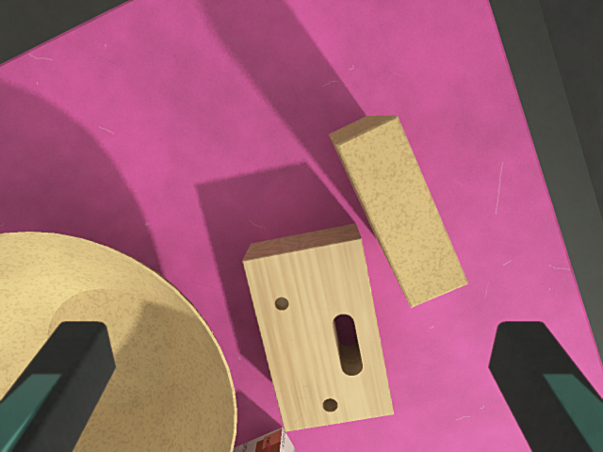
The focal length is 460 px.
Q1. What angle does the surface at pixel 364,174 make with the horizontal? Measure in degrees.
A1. 0

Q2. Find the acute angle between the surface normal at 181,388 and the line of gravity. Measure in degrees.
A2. 44

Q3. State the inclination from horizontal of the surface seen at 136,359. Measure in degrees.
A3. 0

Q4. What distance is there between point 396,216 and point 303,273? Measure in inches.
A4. 4

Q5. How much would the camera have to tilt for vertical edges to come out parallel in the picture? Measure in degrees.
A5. 76

